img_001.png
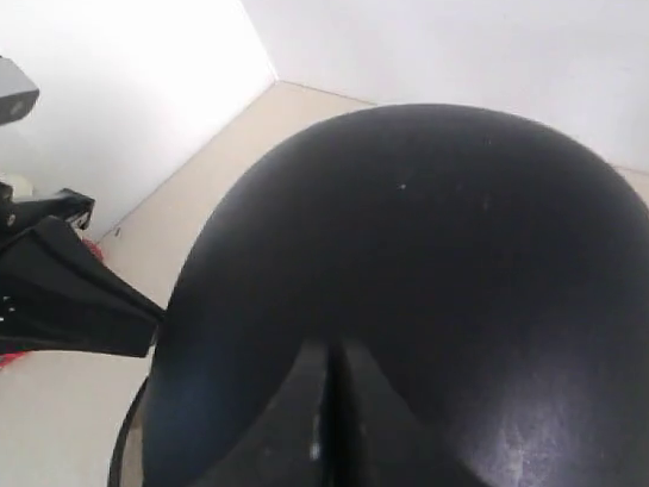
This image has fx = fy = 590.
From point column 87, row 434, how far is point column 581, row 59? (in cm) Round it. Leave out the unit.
66
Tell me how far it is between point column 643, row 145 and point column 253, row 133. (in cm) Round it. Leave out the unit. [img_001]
61
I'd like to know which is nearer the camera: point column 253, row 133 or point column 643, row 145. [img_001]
point column 643, row 145
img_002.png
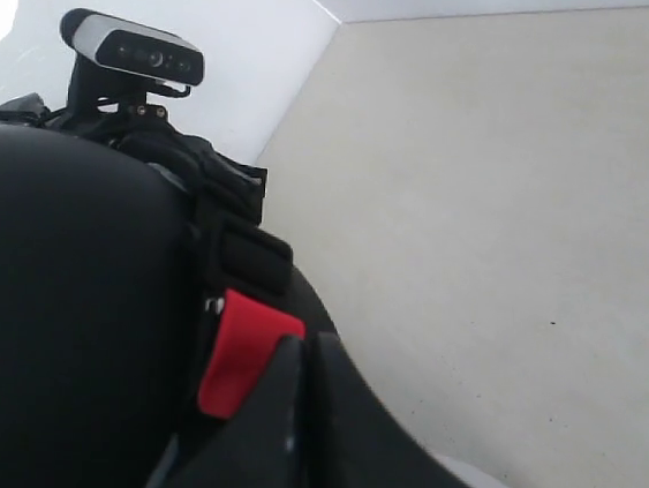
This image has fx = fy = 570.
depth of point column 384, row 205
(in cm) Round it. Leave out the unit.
61
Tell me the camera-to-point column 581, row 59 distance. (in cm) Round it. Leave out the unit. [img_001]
57
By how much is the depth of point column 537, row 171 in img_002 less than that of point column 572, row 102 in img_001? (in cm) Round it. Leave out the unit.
16
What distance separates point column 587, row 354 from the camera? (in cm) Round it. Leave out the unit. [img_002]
36
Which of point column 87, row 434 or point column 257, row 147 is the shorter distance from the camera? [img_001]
point column 87, row 434
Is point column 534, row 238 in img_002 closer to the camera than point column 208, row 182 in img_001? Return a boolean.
true
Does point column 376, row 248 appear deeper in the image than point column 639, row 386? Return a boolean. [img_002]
true
